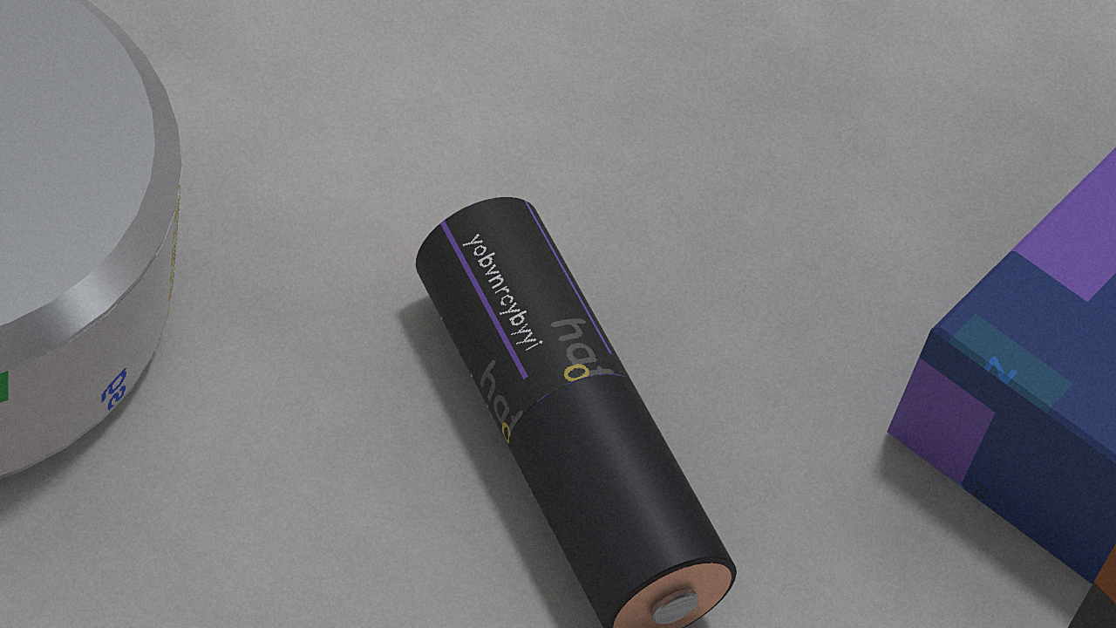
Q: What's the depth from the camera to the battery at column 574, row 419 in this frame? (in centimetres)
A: roughly 40.4 centimetres
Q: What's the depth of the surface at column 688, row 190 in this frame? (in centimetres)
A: roughly 46.1 centimetres
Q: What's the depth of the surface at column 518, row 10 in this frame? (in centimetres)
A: roughly 48.0 centimetres
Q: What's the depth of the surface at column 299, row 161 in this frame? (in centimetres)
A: roughly 45.2 centimetres
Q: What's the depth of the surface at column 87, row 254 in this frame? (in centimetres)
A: roughly 39.0 centimetres
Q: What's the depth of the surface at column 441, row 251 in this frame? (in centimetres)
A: roughly 42.4 centimetres
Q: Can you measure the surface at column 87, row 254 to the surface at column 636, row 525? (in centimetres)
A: roughly 8.6 centimetres
